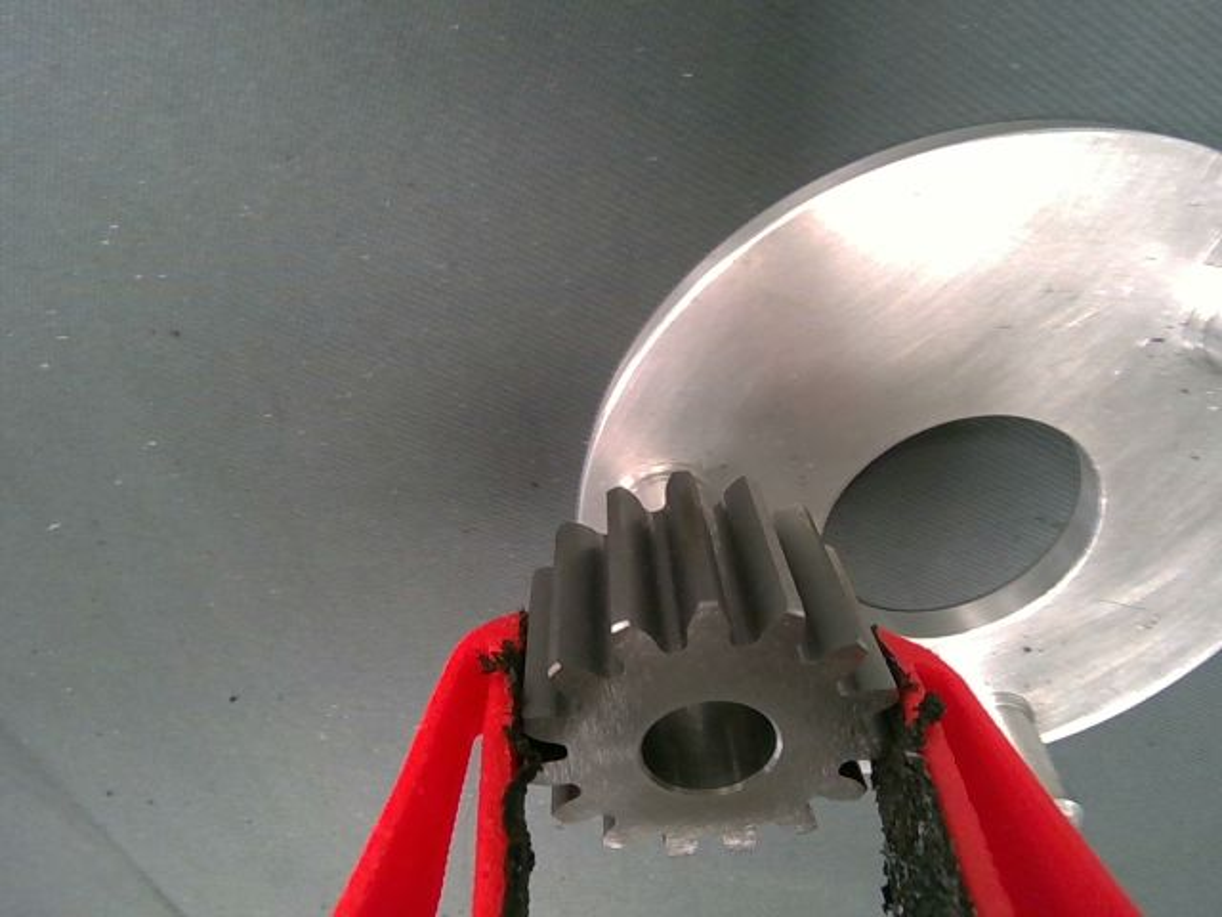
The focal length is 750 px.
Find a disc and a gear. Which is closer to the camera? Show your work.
Disc: at (1003, 272), depth ≈ 10.7 cm
Gear: at (711, 682), depth ≈ 7.6 cm
Compare the depths: 7.6 < 10.7
Answer: gear
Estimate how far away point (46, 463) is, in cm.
12.6
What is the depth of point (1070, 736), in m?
0.173
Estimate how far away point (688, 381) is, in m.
0.115
